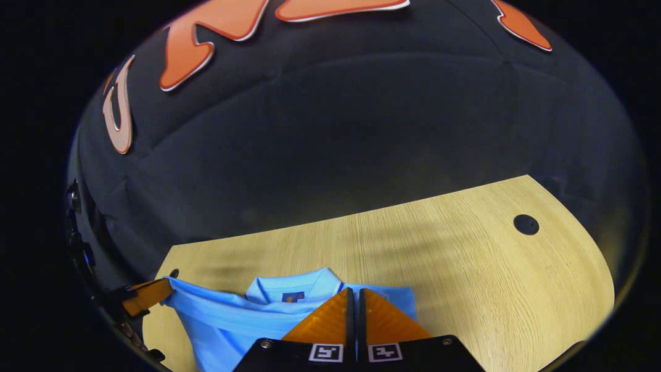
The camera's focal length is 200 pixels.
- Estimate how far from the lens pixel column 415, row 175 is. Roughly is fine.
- 31 centimetres, roughly.
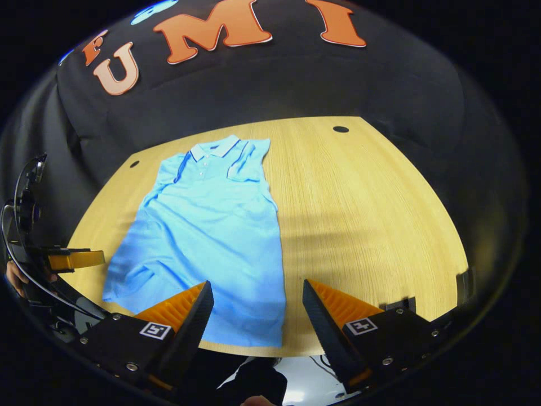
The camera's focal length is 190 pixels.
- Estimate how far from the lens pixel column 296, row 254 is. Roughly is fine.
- 26 centimetres, roughly.
